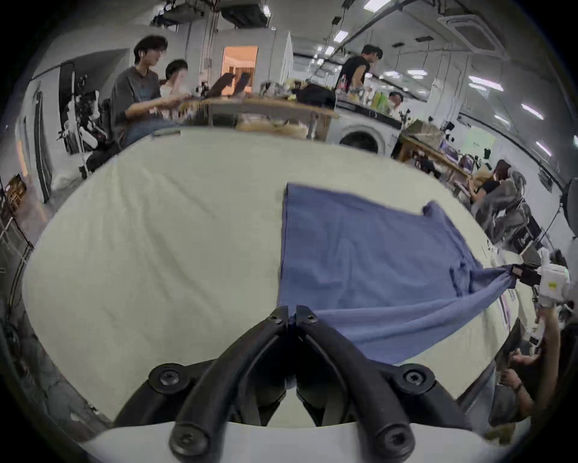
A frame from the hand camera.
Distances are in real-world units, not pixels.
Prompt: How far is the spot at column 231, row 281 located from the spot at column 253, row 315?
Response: approx 57 millimeters

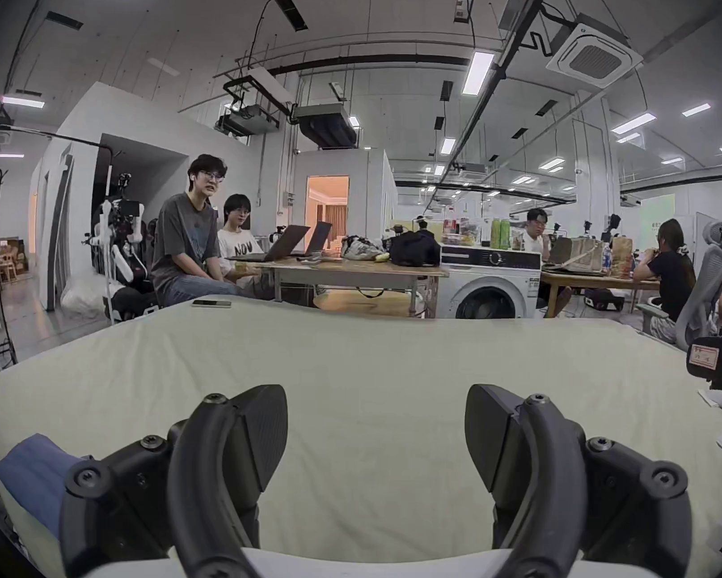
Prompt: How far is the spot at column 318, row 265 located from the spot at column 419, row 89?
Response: approx 7054 millimeters

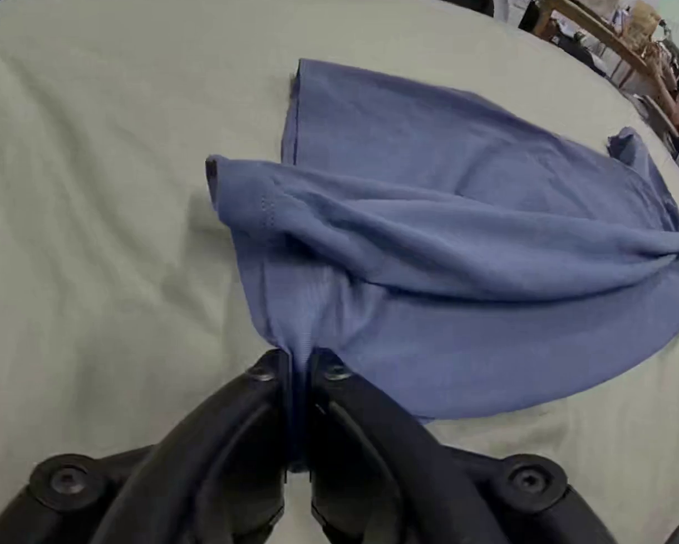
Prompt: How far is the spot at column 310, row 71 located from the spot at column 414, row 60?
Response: approx 175 millimeters

